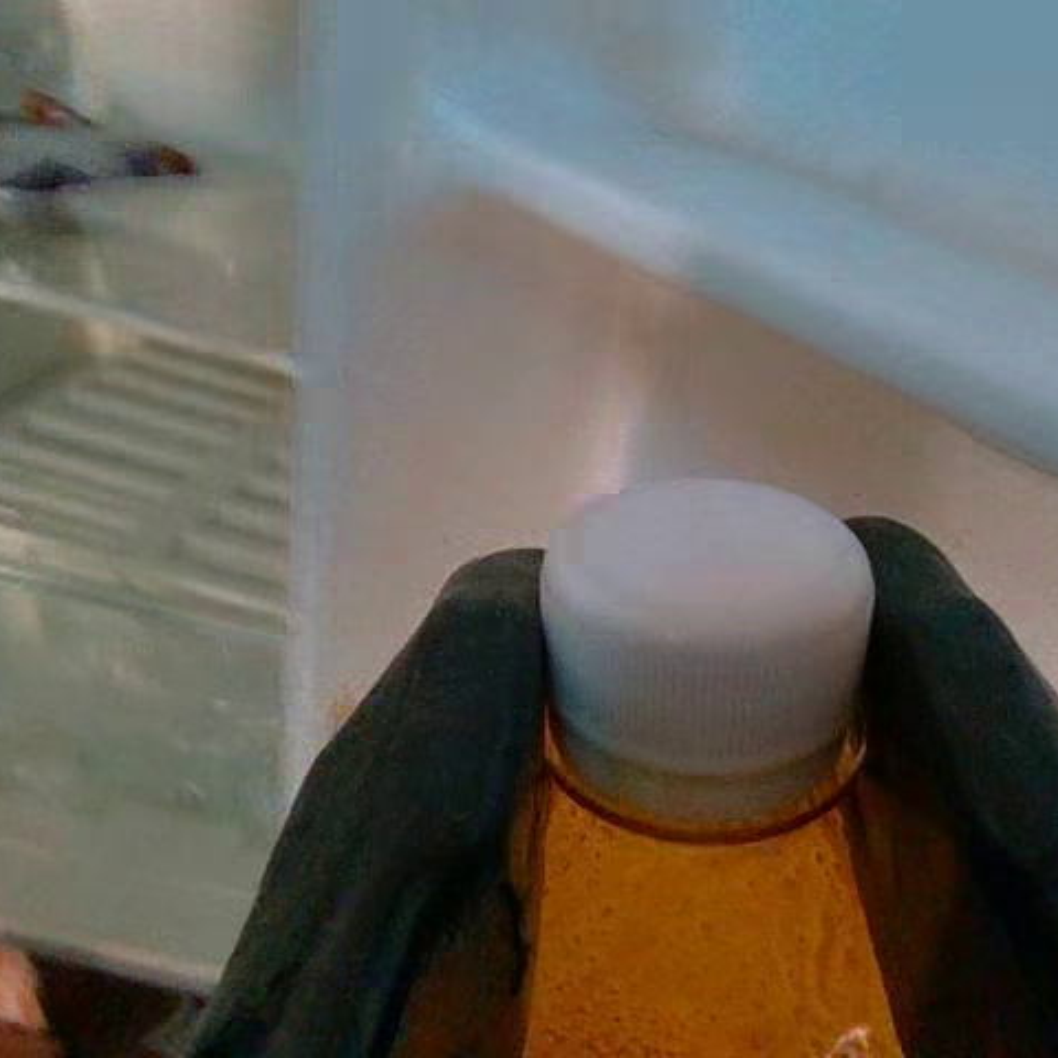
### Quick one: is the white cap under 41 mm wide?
yes

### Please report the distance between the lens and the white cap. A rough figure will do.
about 68 mm

